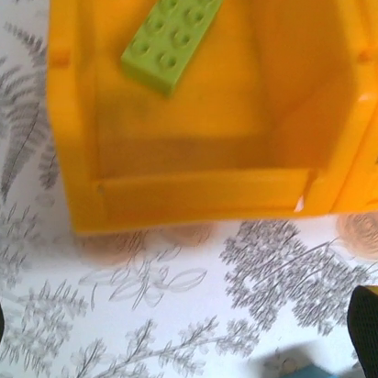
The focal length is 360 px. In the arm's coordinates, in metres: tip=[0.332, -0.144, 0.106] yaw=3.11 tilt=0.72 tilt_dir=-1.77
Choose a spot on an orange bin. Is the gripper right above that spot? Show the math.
Orange bin: at (192, 196)
Where the gripper would land: (147, 287)
Gap right in the image ~ 0.016 m
Gap up in the image ~ 0.040 m
Image right, in the arm's axes = (cos(yaw), sin(yaw)) = (cos(3.11), sin(3.11)) = (-1.000, 0.032)
Image up, in the arm's axes = (-sin(yaw), cos(yaw)) = (-0.032, -1.000)
Move = gap right * image right + gap up * image up = 0.016 * (-1.000, 0.032) + 0.040 * (-0.032, -1.000) = (-0.017, -0.039) m
New position = tip + move = (0.332, -0.144) + (-0.017, -0.039) = (0.315, -0.183) m
Length of the move = sqrt((-0.017)**2 + (-0.039)**2) = 0.043 m
Lined up (within 0.02 m)? 0.043 >= 0.02, so no
